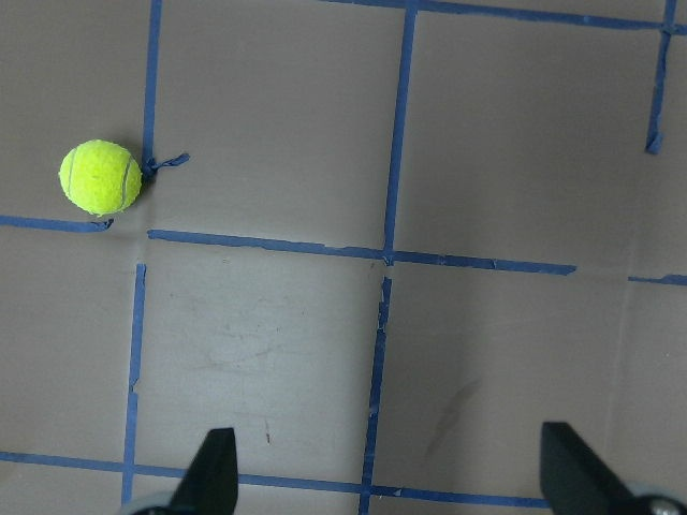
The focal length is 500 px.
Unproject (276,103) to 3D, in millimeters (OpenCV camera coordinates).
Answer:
(-69, -147, 476)

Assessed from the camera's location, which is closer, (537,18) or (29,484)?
(537,18)

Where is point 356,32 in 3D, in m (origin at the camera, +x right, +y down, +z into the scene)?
(0.008, -0.213, 0.471)

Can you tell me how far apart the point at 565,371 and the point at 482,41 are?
0.33m

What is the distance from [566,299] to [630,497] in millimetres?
408

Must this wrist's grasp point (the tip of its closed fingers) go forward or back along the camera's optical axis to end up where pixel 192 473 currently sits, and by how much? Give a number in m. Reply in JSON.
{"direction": "back", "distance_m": 0.041}

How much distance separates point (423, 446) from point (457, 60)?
381mm

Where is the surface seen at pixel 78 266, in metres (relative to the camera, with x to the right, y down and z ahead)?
(-0.265, 0.010, 0.487)

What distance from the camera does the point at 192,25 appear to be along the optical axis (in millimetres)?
470

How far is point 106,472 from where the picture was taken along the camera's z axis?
503 millimetres

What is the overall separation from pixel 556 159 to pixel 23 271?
53.3 centimetres

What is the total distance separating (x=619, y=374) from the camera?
495 millimetres

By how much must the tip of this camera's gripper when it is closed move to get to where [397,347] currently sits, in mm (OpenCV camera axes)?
(37, 32, 333)

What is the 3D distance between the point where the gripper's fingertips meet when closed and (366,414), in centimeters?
35.3

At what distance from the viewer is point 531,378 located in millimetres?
496

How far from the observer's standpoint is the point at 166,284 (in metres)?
0.49

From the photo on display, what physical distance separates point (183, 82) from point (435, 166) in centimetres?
25.5

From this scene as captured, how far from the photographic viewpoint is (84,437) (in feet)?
1.64

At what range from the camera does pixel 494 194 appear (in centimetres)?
48.3

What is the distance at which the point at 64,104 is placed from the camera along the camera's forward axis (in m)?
0.48

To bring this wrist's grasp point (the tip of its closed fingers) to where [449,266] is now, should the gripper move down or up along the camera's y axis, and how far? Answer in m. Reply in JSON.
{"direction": "up", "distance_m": 0.049}

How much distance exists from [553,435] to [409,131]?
38.1 centimetres

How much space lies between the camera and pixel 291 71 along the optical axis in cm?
47.4
